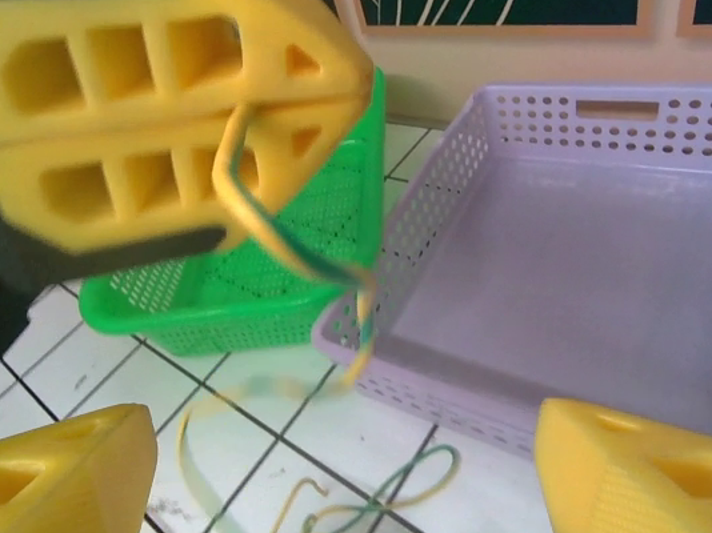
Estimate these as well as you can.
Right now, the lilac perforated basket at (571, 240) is 41.4 centimetres from the gripper tips.
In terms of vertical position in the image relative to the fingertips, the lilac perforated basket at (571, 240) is further up.
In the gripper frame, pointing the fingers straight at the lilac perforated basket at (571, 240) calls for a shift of 20.2 centimetres to the right and 13.3 centimetres down.
